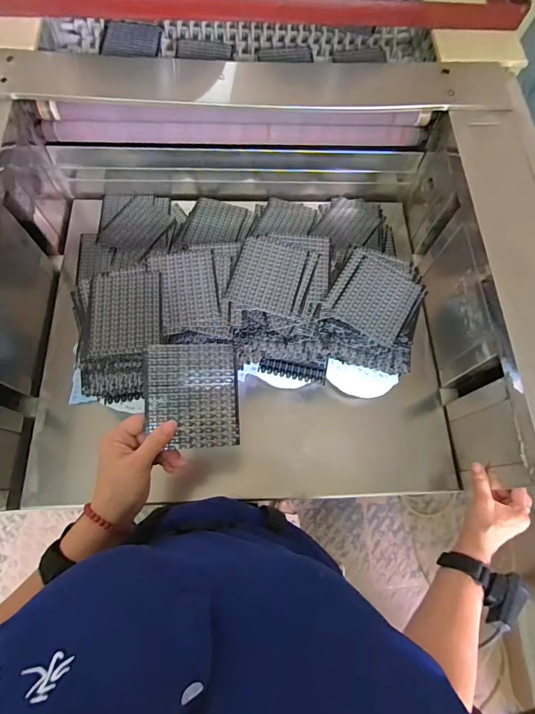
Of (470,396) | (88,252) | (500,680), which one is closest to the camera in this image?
(470,396)

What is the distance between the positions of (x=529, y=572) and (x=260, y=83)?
1.612m

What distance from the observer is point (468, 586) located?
48.9 cm

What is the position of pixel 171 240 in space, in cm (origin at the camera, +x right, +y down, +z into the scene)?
(-18.9, -22.8, 76.8)

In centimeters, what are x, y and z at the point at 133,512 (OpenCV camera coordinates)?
(-14.3, 16.6, 41.6)

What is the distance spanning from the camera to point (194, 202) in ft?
2.647

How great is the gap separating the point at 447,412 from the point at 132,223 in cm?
68.8

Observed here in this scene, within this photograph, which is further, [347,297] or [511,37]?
[511,37]

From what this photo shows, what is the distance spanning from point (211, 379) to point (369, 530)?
1109mm

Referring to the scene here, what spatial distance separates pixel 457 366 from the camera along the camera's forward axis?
68.1 cm

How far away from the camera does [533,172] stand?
23.98 inches

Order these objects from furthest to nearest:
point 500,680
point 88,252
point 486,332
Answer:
point 500,680 → point 88,252 → point 486,332

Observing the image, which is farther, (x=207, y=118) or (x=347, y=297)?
(x=207, y=118)

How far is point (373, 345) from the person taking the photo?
1.903 feet

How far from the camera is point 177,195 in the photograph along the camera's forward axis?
811 mm

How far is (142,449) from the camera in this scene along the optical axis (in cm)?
41.2

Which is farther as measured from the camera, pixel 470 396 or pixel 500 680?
pixel 500 680

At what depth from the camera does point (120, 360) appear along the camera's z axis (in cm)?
55.9

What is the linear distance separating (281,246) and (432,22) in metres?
0.549

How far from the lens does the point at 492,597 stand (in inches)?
19.41

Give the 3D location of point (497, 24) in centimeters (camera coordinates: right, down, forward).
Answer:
(41.3, -59.7, 70.3)

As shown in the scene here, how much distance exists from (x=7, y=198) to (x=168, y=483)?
0.560m

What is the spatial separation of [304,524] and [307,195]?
1.029 meters
